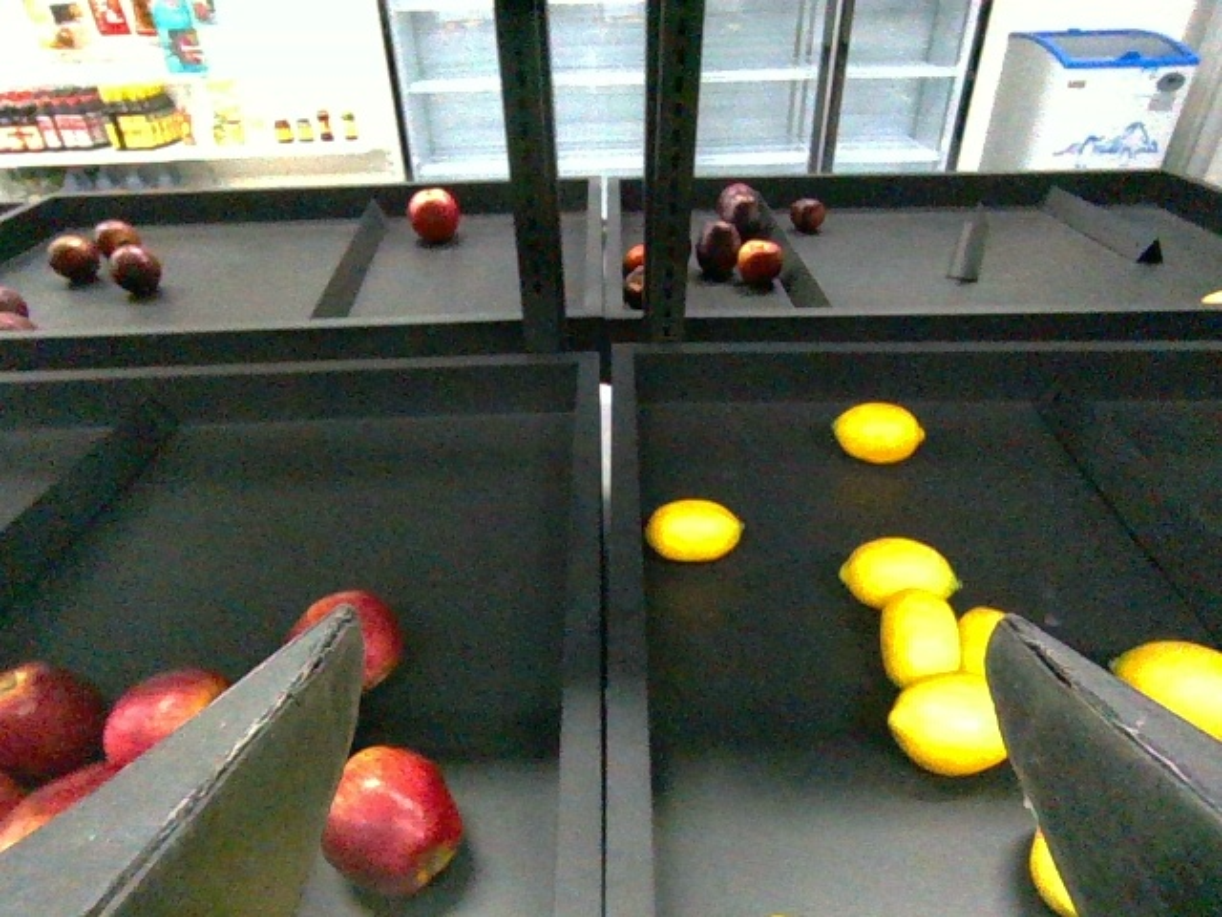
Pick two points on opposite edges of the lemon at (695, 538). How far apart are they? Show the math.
True size ≈ 5.7 cm
Endpoints: (695, 499), (695, 560)
Apparent size = 560 − 499 = 61 px
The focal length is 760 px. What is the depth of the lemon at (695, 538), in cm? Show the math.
Depth = focal length × true size ÷ apparent size = 760 × 5.7 ÷ 61 = 71.0 cm
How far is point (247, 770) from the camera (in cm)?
7.3
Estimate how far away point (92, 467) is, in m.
0.783
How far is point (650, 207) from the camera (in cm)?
87.3
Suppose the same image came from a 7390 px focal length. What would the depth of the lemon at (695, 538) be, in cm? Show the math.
Depth = focal length × true size ÷ apparent size = 7390 × 5.7 ÷ 61 = 690.5 cm
